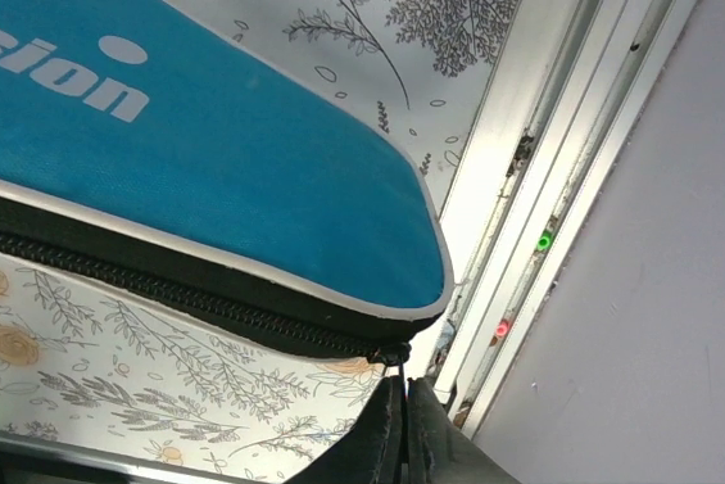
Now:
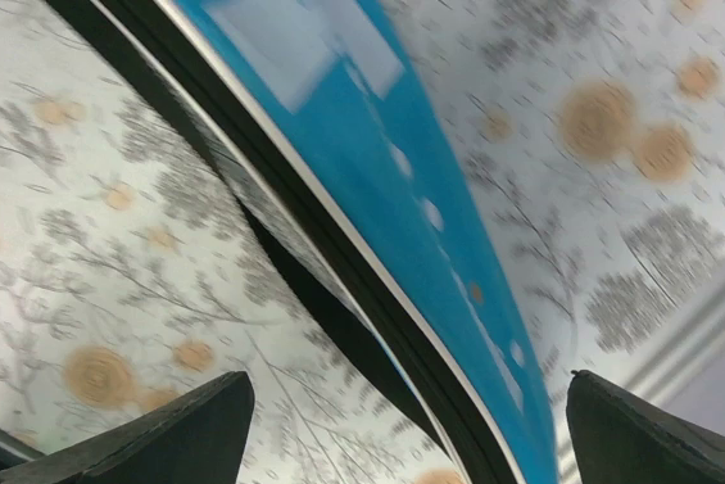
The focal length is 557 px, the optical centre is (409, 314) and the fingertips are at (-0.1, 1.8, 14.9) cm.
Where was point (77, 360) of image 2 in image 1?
out of view
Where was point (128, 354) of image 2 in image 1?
out of view
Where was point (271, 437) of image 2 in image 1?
[125, 339]
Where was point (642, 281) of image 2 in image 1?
out of view
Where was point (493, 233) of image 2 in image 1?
out of view
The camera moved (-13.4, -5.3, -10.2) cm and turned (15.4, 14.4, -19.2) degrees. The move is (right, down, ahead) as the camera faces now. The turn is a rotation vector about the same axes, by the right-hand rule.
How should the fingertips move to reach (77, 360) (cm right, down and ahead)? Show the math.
In image 1: out of view, so can't triangulate
Estimated depth ≈ 31.0 cm
Right of the camera ≈ -18.7 cm
Down from the camera ≈ 2.6 cm
From the fingertips = (right, down, depth) - fingertips = (-18.7, 2.6, 31.0) - (-0.1, 1.8, 14.9) = (-18.6, 0.8, 16.1) cm
Between the fingers? no
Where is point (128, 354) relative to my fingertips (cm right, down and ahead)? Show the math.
In image 1: out of view, so can't triangulate
Estimated depth ≈ 31.0 cm
Right of the camera ≈ -15.8 cm
Down from the camera ≈ 2.3 cm
From the fingertips = (right, down, depth) - fingertips = (-15.8, 2.3, 31.0) - (-0.1, 1.8, 14.9) = (-15.7, 0.5, 16.1) cm
Between the fingers? no
